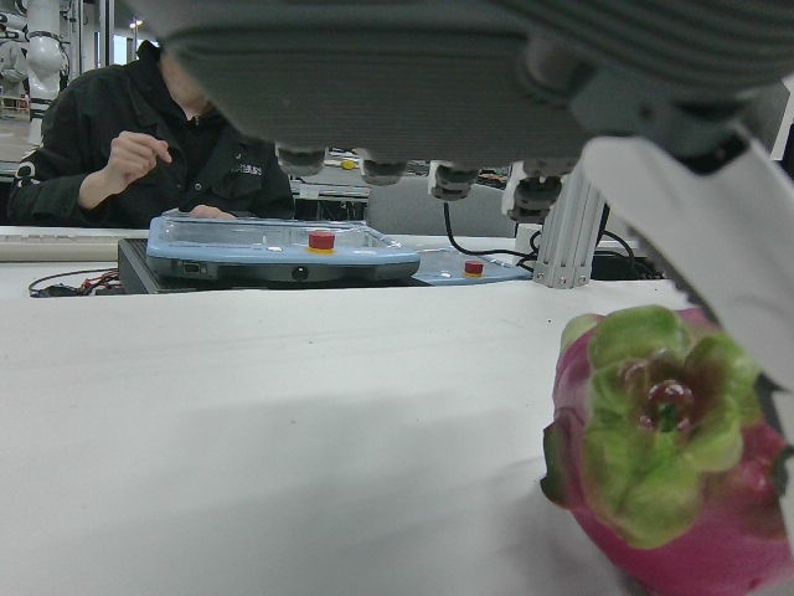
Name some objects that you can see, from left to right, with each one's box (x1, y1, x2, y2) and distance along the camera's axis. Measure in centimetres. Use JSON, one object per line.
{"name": "white keyboard", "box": [0, 226, 148, 262], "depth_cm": 81.6}
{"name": "aluminum profile post", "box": [533, 165, 604, 288], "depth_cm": 65.6}
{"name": "pink dragon fruit", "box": [541, 307, 794, 596], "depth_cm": 16.8}

